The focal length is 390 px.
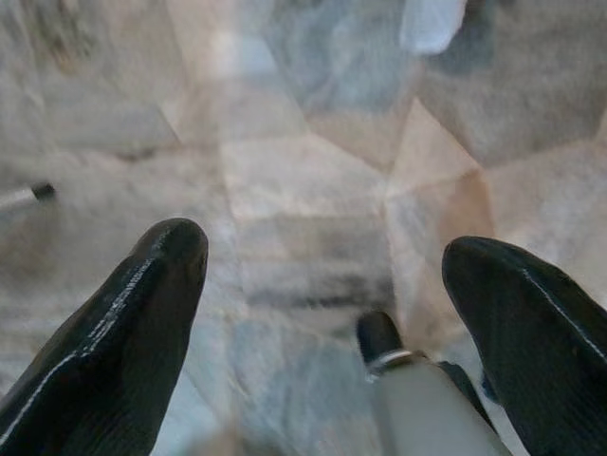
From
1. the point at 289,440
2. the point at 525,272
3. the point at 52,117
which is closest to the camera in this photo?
the point at 525,272

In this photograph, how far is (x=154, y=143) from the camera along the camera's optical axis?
2.460 ft

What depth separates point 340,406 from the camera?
64.6 cm

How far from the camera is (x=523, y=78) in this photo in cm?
65.9

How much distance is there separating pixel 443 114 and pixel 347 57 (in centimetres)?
20.2

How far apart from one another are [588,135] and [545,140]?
68 millimetres

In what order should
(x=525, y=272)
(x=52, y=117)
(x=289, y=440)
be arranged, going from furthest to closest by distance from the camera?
(x=52, y=117) → (x=289, y=440) → (x=525, y=272)

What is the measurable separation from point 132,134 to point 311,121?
0.363m

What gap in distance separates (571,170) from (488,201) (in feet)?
0.478

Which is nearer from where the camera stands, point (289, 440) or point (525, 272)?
point (525, 272)

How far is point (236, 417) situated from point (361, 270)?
1.116ft

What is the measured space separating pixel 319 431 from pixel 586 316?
671 mm

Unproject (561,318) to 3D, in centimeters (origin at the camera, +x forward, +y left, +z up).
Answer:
(6.6, -4.4, -1.6)

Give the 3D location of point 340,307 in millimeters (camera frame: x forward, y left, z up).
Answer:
(661, -58, -138)

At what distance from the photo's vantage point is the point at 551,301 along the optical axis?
66 millimetres

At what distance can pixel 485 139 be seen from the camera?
658 mm

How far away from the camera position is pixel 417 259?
651mm

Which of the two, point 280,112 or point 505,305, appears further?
point 280,112

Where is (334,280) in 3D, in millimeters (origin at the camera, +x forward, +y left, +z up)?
(667, -49, -93)

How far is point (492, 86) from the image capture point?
2.176ft

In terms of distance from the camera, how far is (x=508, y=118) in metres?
0.657

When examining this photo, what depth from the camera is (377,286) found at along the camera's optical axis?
655 millimetres

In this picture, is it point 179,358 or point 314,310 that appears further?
point 314,310
